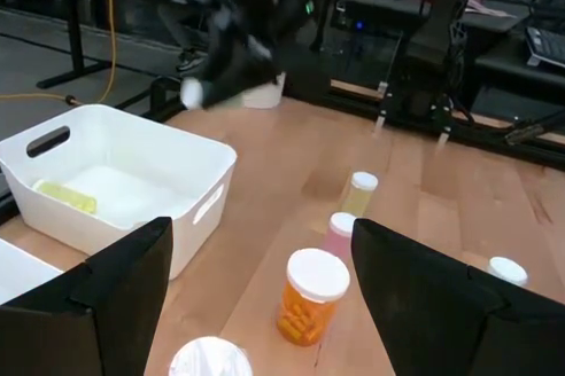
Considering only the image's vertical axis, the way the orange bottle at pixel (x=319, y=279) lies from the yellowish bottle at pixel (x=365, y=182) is down.
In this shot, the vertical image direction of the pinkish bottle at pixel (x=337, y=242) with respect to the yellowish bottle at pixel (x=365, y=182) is down.
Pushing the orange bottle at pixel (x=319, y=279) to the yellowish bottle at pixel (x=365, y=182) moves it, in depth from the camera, farther
